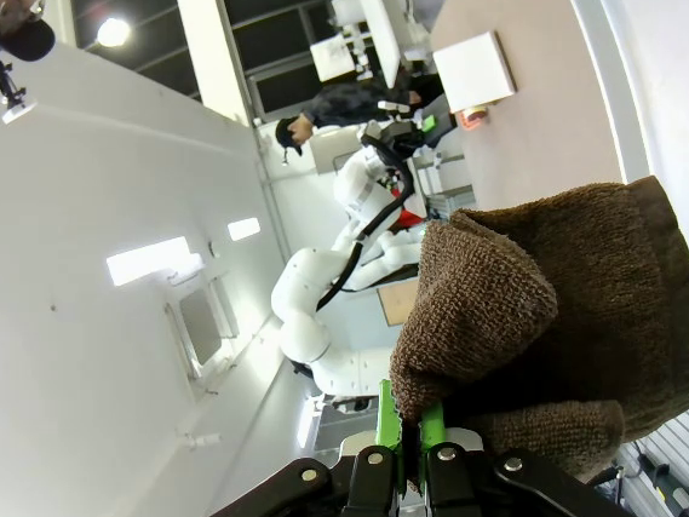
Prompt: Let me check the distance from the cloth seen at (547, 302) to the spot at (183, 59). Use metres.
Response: approximately 6.988 metres

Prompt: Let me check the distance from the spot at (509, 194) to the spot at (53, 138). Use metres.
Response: approximately 2.347 metres

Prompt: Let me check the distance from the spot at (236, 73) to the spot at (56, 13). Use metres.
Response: approximately 3.104 metres

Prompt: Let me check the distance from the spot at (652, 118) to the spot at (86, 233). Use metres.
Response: approximately 2.527 metres

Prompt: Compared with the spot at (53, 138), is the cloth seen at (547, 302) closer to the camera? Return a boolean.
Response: true

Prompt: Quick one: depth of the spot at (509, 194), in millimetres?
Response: approximately 806 millimetres

